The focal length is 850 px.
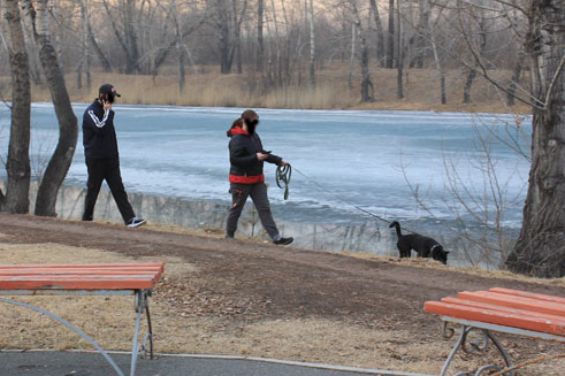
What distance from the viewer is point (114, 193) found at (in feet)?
36.3

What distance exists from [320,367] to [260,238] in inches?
318

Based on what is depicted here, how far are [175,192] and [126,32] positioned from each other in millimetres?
40067

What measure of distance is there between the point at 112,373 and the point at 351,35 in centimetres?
4368

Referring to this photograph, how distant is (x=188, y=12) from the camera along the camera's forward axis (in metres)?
52.7

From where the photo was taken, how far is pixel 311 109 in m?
38.9

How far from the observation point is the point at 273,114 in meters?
35.6

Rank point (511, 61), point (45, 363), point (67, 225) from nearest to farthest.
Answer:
1. point (45, 363)
2. point (67, 225)
3. point (511, 61)

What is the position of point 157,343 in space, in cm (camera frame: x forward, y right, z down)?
(540, -80, 100)

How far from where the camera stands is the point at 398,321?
607 centimetres

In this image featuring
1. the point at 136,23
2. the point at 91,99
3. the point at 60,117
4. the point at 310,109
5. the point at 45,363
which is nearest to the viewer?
the point at 45,363

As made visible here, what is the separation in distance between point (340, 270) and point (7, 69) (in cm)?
5451

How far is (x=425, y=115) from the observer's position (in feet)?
111

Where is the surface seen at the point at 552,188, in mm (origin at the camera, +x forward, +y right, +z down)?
(10674, 3314, 2)

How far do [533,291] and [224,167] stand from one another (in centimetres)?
1342

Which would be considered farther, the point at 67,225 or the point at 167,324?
the point at 67,225

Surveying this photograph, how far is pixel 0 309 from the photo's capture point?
20.2 ft

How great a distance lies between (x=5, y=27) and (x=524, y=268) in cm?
930

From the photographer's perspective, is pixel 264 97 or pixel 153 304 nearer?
pixel 153 304

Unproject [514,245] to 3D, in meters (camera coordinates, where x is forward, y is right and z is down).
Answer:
(11.68, 3.13, 0.78)

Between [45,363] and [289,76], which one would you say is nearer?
[45,363]

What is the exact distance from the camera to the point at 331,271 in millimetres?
8123

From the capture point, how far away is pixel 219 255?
28.5 ft
